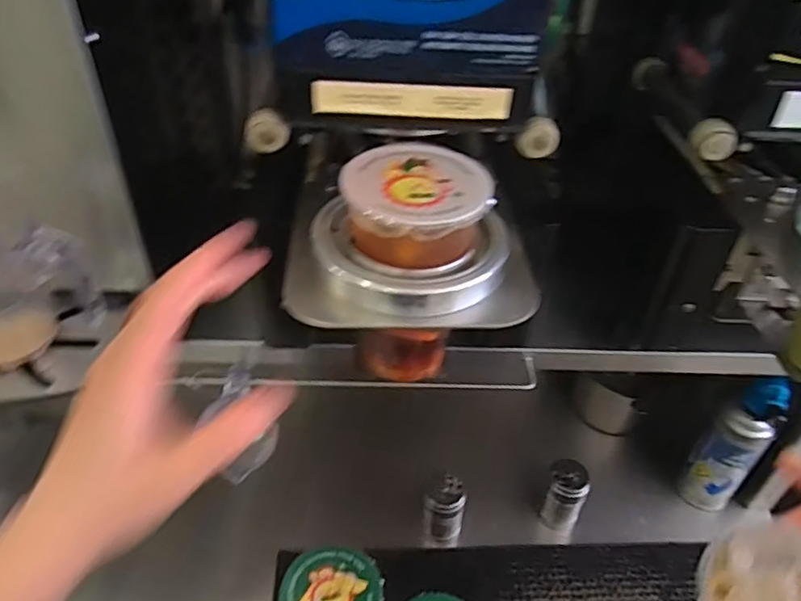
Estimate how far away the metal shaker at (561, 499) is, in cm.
76.3
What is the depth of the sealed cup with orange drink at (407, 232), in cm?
41.8
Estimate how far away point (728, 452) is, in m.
0.720
